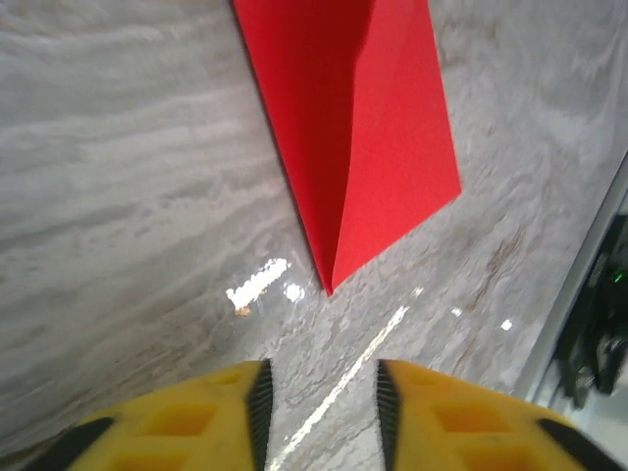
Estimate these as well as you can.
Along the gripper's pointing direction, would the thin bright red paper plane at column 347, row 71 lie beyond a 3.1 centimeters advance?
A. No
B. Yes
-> B
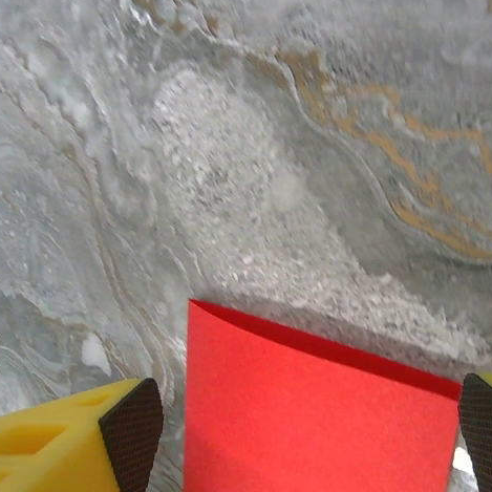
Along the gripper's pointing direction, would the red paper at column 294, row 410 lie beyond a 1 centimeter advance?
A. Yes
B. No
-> A
